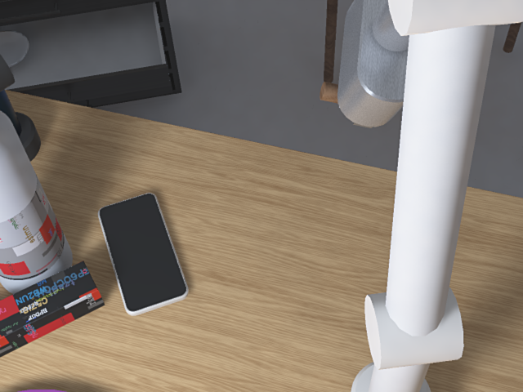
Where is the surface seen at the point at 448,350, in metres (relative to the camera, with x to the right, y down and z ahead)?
(0.148, 0.123, 0.620)

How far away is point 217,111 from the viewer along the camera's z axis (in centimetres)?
218.1

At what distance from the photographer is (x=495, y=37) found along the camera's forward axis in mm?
2304

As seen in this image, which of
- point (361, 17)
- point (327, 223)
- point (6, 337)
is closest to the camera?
point (361, 17)

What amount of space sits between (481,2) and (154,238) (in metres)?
0.594

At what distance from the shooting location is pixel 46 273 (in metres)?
0.870

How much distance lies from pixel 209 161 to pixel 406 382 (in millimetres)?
420

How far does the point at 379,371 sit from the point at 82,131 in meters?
0.532

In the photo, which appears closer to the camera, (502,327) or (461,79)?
(461,79)

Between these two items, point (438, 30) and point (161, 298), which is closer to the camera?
point (438, 30)

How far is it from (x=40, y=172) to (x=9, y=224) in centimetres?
22.8

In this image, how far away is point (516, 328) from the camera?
85.1cm

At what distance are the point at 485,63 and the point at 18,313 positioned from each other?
59.1cm

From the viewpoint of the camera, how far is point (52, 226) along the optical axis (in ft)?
2.764

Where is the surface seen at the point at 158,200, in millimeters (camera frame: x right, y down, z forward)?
(-127, 6, 962)

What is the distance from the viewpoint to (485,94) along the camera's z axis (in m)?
2.183

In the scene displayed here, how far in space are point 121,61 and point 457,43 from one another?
158.2 cm

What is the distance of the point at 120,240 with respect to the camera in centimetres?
92.2

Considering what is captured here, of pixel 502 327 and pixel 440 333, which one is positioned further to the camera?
pixel 502 327

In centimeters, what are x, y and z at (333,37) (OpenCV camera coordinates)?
(19.3, -42.3, 207.9)

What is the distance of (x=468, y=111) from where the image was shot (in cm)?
46.0

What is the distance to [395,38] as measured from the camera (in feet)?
2.240

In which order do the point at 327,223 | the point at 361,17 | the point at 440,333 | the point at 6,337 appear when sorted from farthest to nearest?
the point at 327,223 → the point at 6,337 → the point at 361,17 → the point at 440,333
